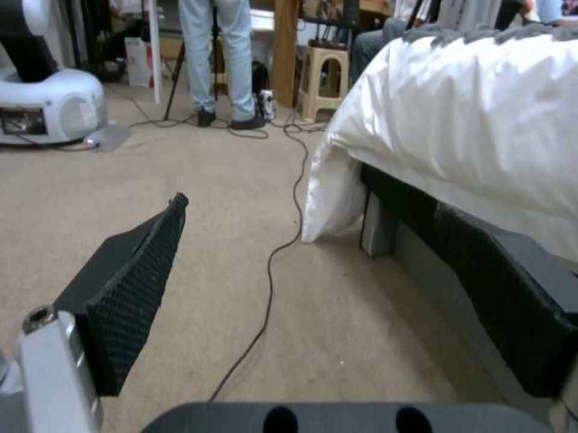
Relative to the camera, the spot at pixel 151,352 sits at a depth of 633 millimetres.
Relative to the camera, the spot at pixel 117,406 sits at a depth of 545 millimetres.
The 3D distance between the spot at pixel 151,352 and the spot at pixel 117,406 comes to 102 millimetres.
